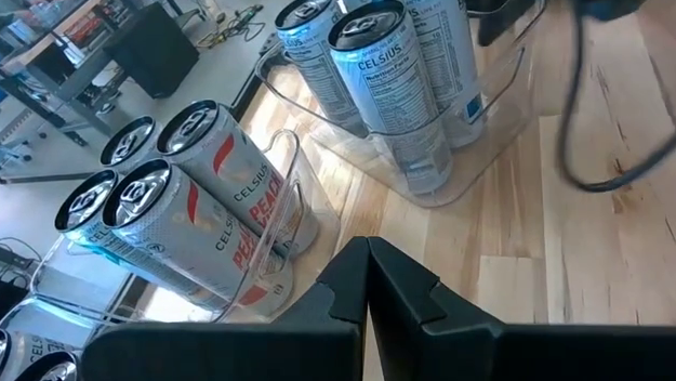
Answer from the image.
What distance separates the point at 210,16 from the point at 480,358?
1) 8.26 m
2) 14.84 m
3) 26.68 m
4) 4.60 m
4) 4.60 m
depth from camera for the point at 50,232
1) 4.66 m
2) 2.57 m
2) 2.57 m
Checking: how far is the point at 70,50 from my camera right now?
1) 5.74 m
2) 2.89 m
2) 2.89 m
